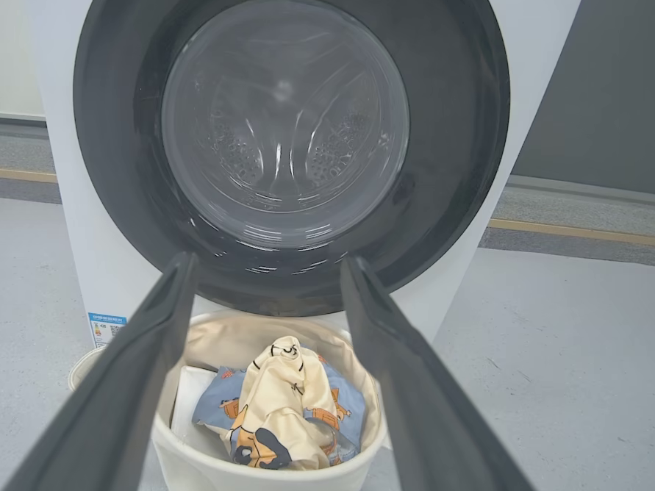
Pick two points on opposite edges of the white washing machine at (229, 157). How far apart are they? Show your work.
True size ≈ 61.6 cm
Edges: (54, 157), (516, 157)
Size in pixels = 516 − 54 = 462 px
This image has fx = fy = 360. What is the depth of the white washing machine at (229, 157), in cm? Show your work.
Depth = focal length × true size / size in pixels = 360 × 61.6 / 462 = 48.0 cm
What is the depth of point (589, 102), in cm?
133.6
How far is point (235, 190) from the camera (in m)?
0.509
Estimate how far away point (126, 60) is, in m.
0.393
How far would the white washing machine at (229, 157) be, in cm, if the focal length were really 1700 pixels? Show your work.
Depth = focal length × true size / size in pixels = 1700 × 61.6 / 462 = 226.7 cm
